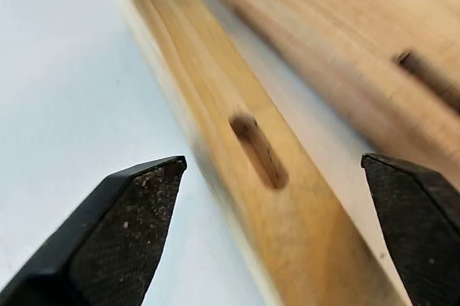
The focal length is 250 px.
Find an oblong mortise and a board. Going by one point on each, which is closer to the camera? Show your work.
Oblong mortise: at (265, 161), depth ~ 10.0 cm
Board: at (318, 275), depth ~ 7.7 cm
Depths: 7.7 < 10.0
Answer: board
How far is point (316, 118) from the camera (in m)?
0.146
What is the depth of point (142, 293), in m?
0.069
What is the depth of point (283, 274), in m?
0.075
